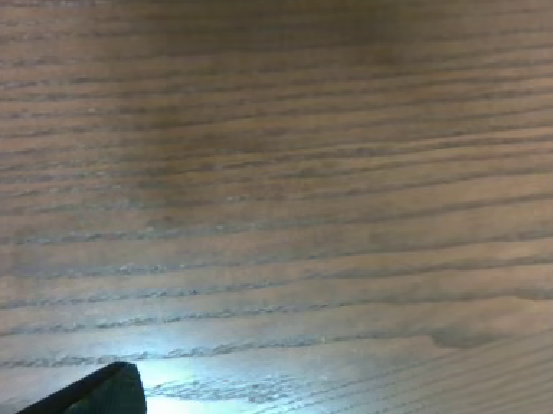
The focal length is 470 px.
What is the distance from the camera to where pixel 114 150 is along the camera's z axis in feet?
0.585

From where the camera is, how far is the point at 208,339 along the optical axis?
185mm

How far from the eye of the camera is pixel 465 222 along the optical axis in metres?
0.190

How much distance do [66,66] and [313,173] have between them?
9.3 cm

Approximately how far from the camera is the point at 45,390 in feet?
0.599

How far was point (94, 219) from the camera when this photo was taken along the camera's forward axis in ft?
0.589

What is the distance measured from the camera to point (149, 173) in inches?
7.07

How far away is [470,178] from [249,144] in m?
0.092

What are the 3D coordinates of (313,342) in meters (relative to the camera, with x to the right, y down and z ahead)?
(0.015, 0.055, 0.189)

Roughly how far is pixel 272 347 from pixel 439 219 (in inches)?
3.40

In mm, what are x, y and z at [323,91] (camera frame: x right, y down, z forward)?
(19, -45, 182)

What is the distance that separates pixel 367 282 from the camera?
18.9 cm

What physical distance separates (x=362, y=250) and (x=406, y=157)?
0.139 ft

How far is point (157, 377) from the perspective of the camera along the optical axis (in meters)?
0.185

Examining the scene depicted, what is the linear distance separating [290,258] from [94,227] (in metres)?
0.071

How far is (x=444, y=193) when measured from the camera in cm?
18.8

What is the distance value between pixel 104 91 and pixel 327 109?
0.080 m

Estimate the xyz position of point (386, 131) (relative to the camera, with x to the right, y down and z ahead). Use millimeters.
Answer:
(44, -30, 185)
